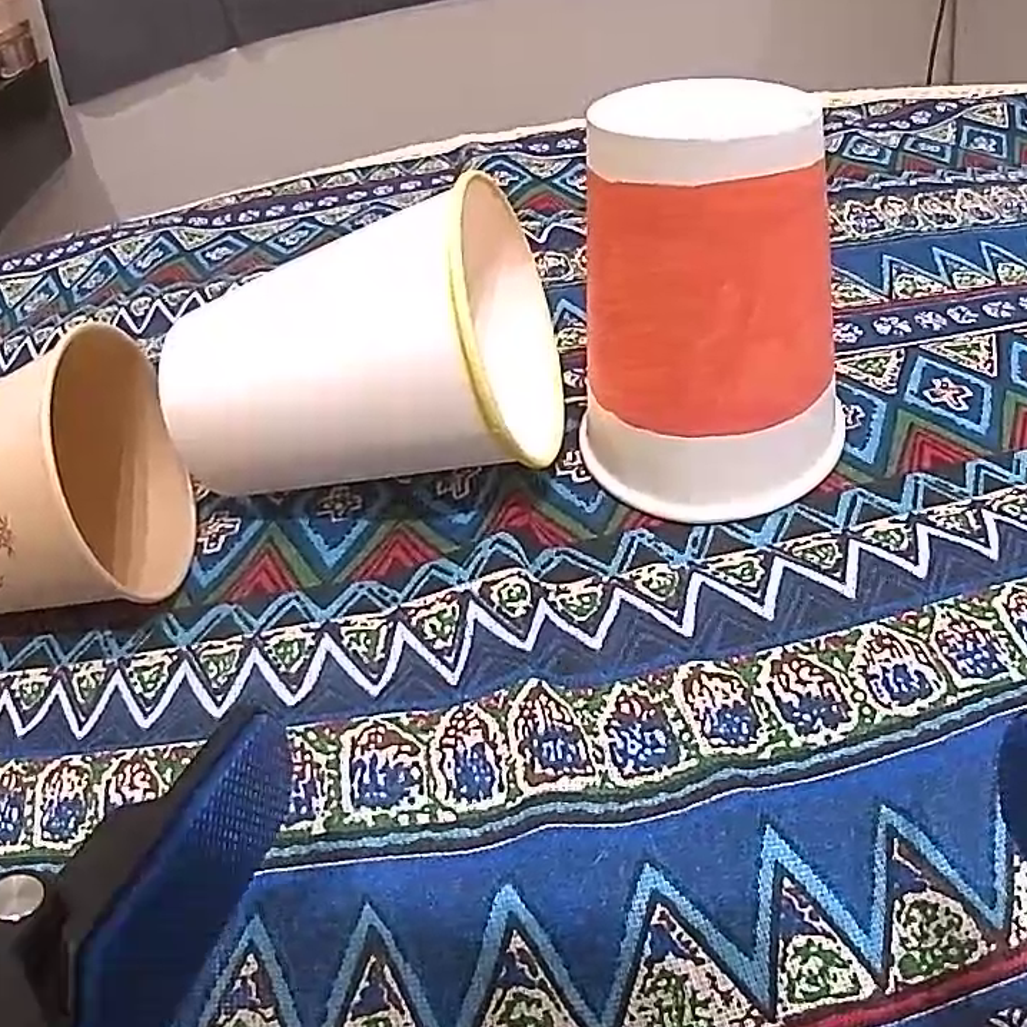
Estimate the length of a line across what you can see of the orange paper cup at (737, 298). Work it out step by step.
Actual size ≈ 5.5 cm
Edges: (589, 308), (830, 292)
Apparent size = √((830 − 589)² + (308 − 292)²) = 242 px
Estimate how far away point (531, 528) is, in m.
0.21
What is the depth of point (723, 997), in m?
0.12
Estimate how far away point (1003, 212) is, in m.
0.35
